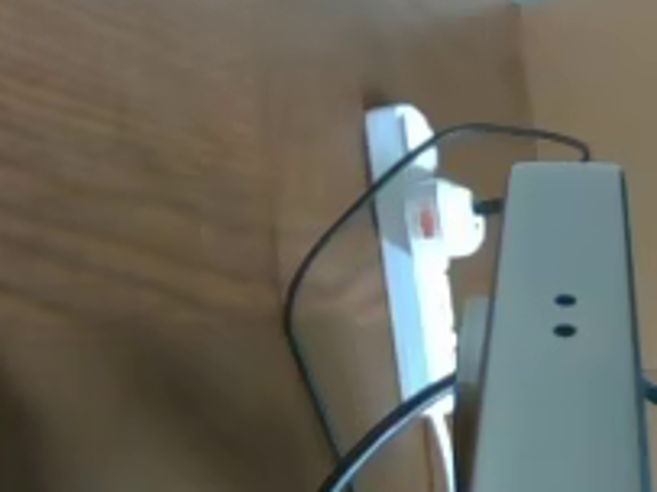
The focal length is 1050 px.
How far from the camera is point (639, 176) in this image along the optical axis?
1088 mm

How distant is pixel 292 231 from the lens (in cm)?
61.0

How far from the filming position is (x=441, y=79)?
894 millimetres

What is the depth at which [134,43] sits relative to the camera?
509mm

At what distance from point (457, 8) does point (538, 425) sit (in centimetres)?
90.9

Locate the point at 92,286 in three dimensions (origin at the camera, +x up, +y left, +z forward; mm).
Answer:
(-17, 90, 449)

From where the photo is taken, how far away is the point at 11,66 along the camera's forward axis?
17.03 inches

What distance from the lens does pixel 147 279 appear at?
1.583 feet

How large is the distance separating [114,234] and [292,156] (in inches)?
6.93

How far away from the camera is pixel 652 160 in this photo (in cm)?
108.2

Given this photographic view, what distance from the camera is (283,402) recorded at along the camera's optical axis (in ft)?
1.863

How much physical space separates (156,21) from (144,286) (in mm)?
131

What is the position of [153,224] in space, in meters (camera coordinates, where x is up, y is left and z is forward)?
(0.008, 0.073, 0.495)

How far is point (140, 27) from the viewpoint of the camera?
0.514 m

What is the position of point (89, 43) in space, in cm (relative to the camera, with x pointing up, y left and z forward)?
(8.2, 9.4, 47.7)
